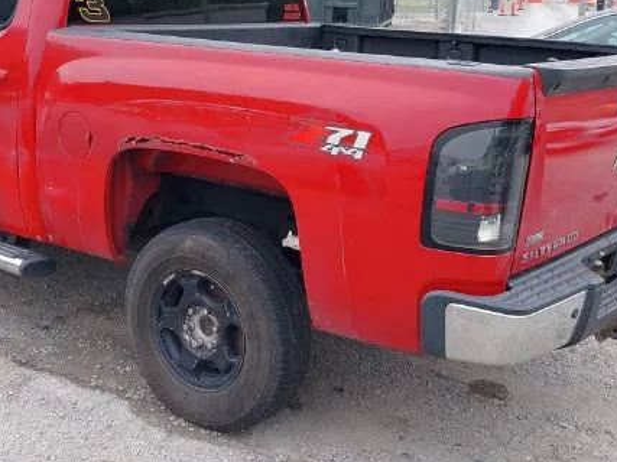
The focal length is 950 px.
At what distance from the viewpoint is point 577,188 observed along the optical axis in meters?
3.26

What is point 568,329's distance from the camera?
313cm

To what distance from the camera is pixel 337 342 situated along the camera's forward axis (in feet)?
15.1

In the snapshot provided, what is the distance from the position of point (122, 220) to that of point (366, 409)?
1.26 meters

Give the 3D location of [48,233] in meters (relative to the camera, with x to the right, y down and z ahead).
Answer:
(-1.09, 0.01, 3.92)

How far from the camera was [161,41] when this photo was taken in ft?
11.4

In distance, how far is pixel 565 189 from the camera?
10.4ft

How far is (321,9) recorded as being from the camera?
46.7 feet

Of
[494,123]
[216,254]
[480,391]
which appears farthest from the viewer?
[480,391]

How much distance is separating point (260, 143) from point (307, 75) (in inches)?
10.8

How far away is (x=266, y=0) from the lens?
196 inches

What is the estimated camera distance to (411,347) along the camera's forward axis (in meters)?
3.11

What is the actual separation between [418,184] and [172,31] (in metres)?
1.67

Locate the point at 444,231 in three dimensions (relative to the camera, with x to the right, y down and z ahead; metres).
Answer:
(0.40, 0.00, 2.92)

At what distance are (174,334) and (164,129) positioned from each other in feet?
2.74

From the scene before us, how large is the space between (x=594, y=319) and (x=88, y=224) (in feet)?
6.20

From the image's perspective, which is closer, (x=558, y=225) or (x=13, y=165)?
(x=558, y=225)

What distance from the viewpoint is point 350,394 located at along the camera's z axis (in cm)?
409

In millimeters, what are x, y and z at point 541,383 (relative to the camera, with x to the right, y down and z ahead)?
(1009, 662, 4336)

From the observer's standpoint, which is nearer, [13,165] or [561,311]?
[561,311]

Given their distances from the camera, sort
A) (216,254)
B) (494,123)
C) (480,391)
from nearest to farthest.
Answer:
1. (494,123)
2. (216,254)
3. (480,391)

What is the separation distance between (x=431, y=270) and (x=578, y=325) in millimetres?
563

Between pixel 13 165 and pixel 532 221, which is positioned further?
pixel 13 165
